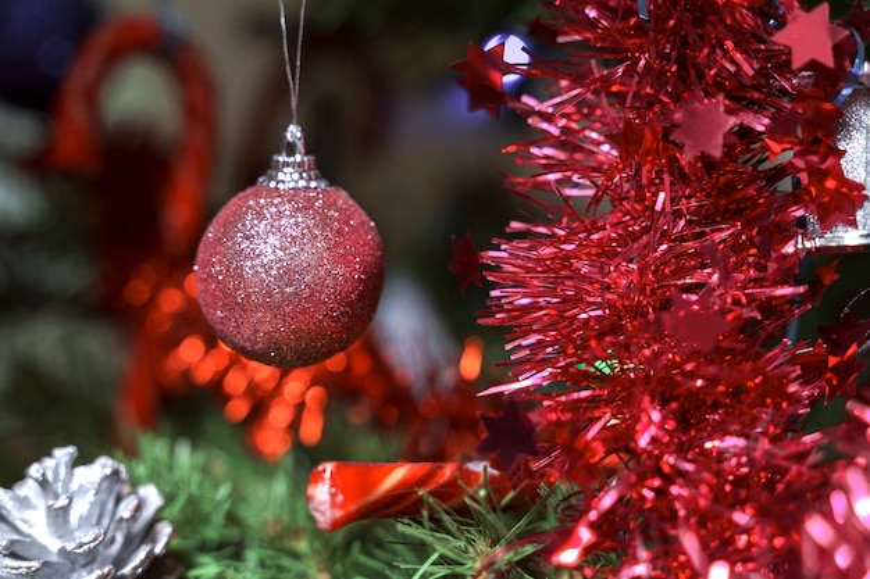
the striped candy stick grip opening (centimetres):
1.2
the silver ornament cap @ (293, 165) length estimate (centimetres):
1.4
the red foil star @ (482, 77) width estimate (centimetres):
1.4
